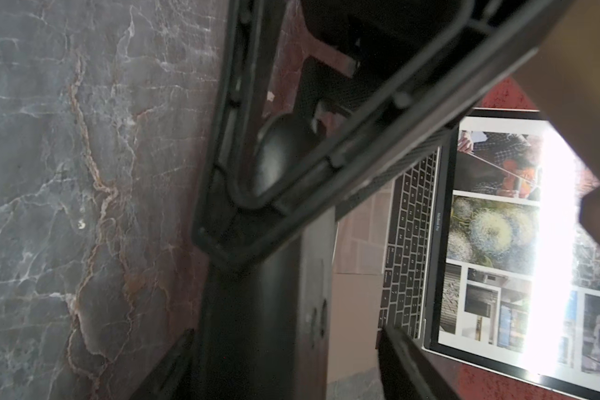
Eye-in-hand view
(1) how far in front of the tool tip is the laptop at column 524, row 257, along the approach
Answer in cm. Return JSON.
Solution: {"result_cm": 23.4}
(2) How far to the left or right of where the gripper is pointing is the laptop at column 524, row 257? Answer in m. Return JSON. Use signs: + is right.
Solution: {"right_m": 0.282}
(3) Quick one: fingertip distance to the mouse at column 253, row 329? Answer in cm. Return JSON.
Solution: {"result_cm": 3.3}
